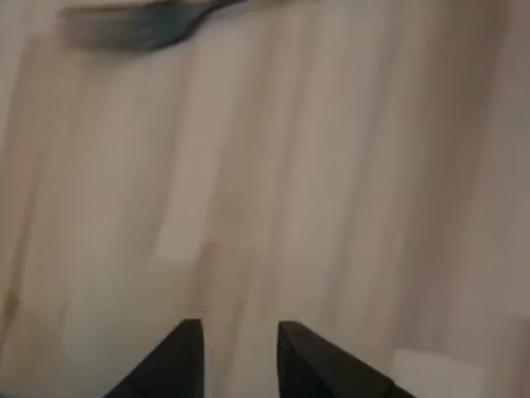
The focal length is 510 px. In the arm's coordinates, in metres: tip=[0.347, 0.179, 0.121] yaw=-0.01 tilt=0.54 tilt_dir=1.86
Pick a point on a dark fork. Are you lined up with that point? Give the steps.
Dark fork: at (143, 25)
Where the gripper would land: (278, 345)
Error right in the image ~ -0.063 m
Error up in the image ~ 0.162 m
Image right, in the arm's axes = (cos(yaw), sin(yaw)) = (cos(-0.01), sin(-0.01)) = (1.000, -0.010)
Image up, in the arm's axes = (-sin(yaw), cos(yaw)) = (0.010, 1.000)
Move = error right * image right + error up * image up = -0.063 * (1.000, -0.010) + 0.162 * (0.010, 1.000) = (-0.061, 0.163) m
New position = tip + move = (0.347, 0.179) + (-0.061, 0.163) = (0.286, 0.342) m
Length of the move = sqrt((-0.061)**2 + 0.163**2) = 0.174 m
Lined up (within 0.02 m)? 0.174 >= 0.02, so no
